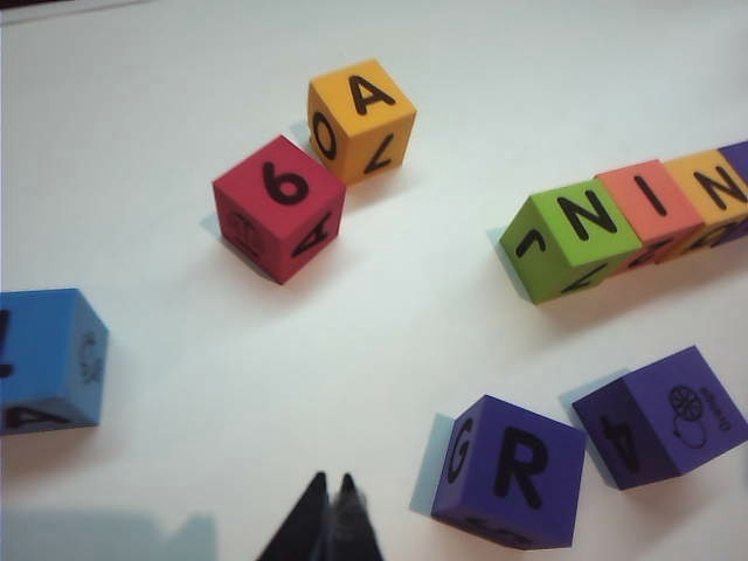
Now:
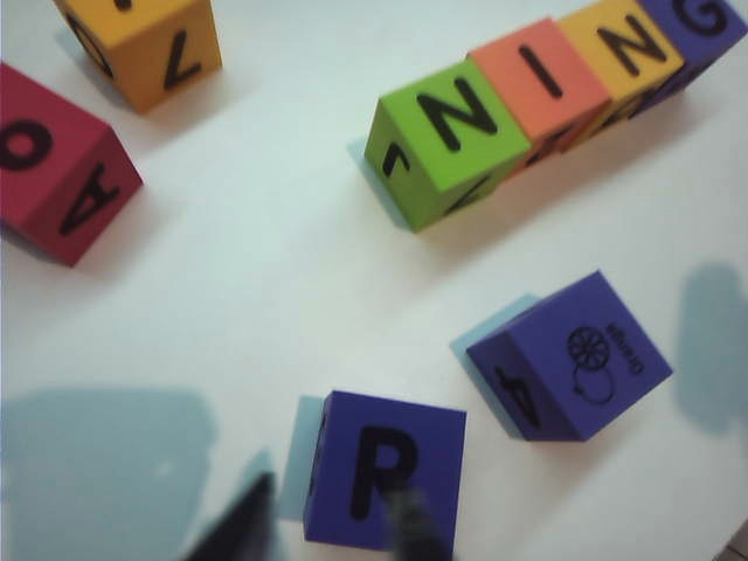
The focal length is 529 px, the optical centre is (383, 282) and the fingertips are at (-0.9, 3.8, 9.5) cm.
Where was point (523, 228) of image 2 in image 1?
[624, 315]
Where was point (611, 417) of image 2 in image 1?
[704, 460]
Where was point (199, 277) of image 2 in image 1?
[370, 307]
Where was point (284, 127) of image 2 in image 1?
[442, 212]
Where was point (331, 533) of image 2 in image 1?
[478, 504]
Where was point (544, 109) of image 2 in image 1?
[652, 221]
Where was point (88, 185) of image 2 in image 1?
[318, 225]
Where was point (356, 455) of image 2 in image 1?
[500, 448]
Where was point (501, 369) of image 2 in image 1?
[607, 417]
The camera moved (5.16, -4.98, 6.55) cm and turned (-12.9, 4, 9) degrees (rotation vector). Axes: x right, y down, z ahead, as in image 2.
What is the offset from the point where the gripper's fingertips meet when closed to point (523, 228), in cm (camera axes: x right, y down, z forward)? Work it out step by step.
Match in image 1: (624, 315)
Lens distortion: small
Without the rotation = (624, 315) rotated by (12.9, -4, -9) degrees = (578, 161)
Parallax in y = 161 − 228 = -67 px
Pixels from centre = 161 − 282 = -121 px
Depth = (focal length × move down − pixels from centre × move ahead) / parallax = (529 × (-4.98) − (-121) × 6.55) / (-67) = (-2634.42 − (-792.55)) / (-67) = -1841.87 / (-67) = 27.5 cm
Right of the camera = (x − centre x) × depth / focal length = (523 − 383) × 27.5 / 529 = 7.3 cm
Down from the camera = (y − centre y) × depth / focal length = (228 − 282) × 27.5 / 529 = -2.8 cm
From the fingertips = (right, down, depth) − fingertips = (7.3, -2.8, 27.5) − (-0.9, 3.8, 9.5) = (8.2, -6.6, 18.0) cm
Would the fingertips close on that exact spot? no
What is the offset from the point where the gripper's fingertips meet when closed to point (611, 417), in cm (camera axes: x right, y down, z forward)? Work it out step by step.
Match in image 1: (704, 460)
Lens distortion: small
Without the rotation = (704, 460) rotated by (12.9, -4, -9) degrees = (658, 286)
Parallax in y = 286 − 417 = -131 px
Pixels from centre = 286 − 282 = 4 px
Depth = (focal length × move down − pixels from centre × move ahead) / parallax = (529 × (-4.98) − 4 × 6.55) / (-131) = (-2634.42 − 26.2) / (-131) = -2660.62 / (-131) = 20.3 cm
Right of the camera = (x − centre x) × depth / focal length = (611 − 383) × 20.3 / 529 = 8.7 cm
Down from the camera = (y − centre y) × depth / focal length = (417 − 282) × 20.3 / 529 = 5.2 cm
From the fingertips = (right, down, depth) − fingertips = (8.7, 5.2, 20.3) − (-0.9, 3.8, 9.5) = (9.6, 1.4, 10.8) cm
Would the fingertips close on that exact spot? no
